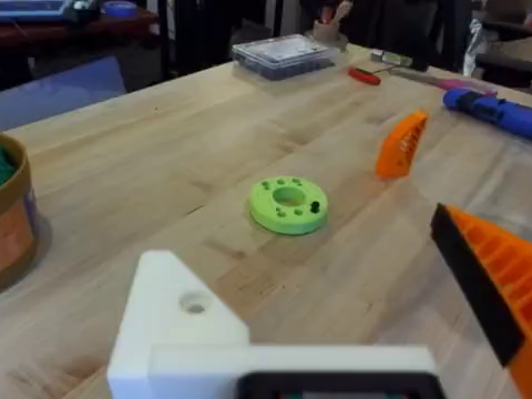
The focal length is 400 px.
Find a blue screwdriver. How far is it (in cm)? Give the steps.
Pixel: (510, 114)
Edges: (506, 131), (516, 103)
Size in the image = √((516 − 506)² + (131 − 103)²) = 30 px
Actual size ≈ 4.8 cm
Depth = focal length × actual size ÷ size in the image = 400 × 4.8 ÷ 30 = 64.0 cm
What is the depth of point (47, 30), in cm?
131.0
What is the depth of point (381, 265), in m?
0.407
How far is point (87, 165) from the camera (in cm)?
51.6
